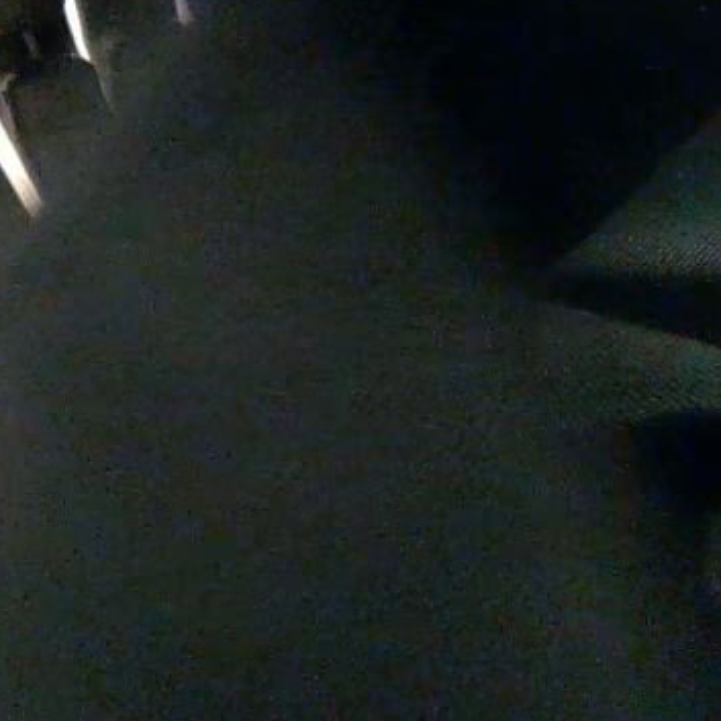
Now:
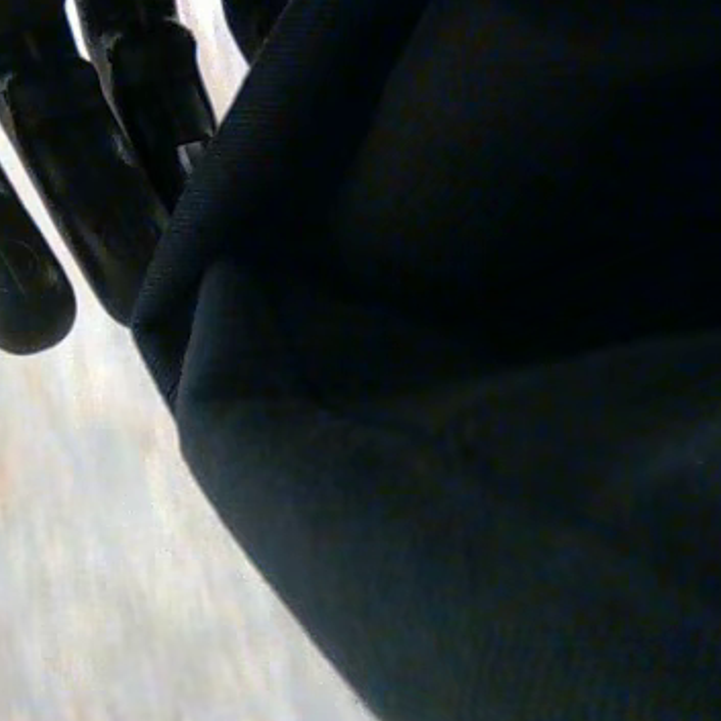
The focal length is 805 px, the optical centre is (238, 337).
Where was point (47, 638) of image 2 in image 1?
out of view
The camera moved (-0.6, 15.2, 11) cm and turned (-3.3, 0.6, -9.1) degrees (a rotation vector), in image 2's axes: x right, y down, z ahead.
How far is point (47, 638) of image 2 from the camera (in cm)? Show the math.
In image 1: out of view, so can't triangulate
Depth by eye ~ 56.2 cm
